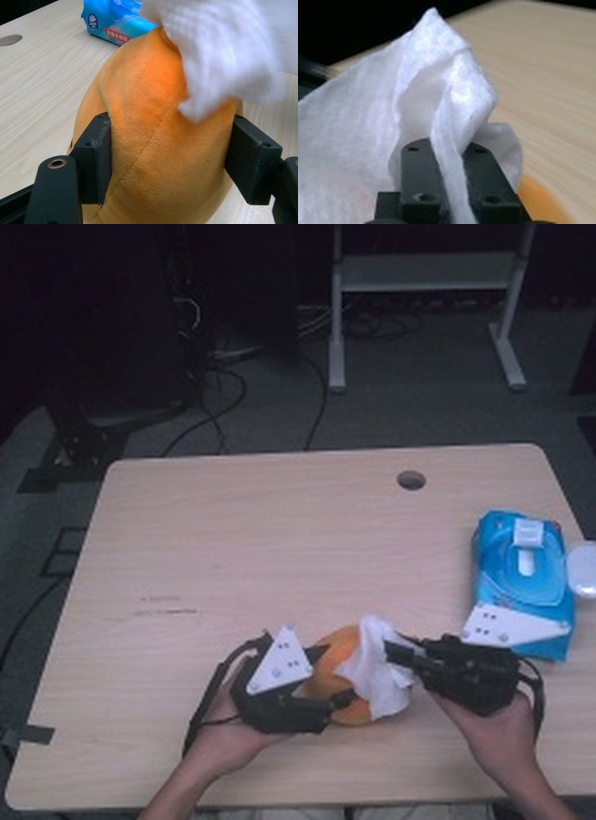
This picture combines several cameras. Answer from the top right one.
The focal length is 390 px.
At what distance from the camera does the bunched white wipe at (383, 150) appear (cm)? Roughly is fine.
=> about 13cm
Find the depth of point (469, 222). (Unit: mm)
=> about 78mm
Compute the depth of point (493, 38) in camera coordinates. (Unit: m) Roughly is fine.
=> about 0.56m
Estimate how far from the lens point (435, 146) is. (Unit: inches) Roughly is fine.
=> about 4in
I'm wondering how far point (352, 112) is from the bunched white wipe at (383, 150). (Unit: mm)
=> about 17mm
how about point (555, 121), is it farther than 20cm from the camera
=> yes
